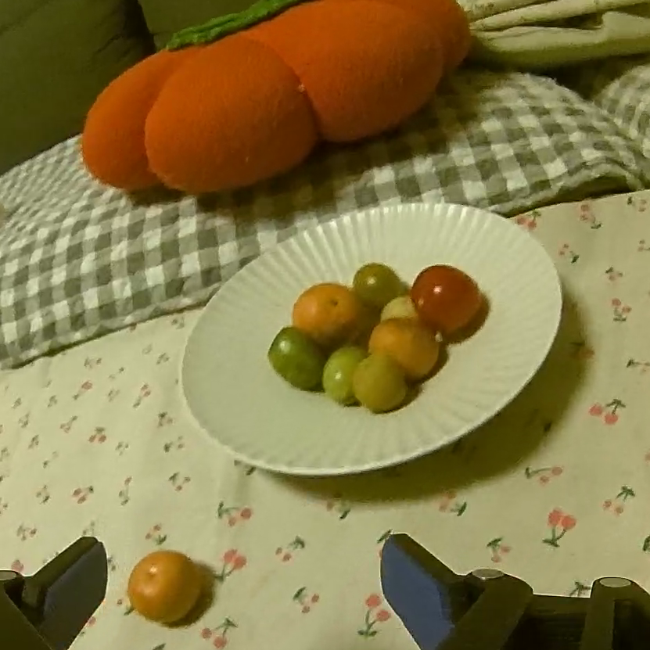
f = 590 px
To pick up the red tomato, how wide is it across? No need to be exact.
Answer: roughly 37mm
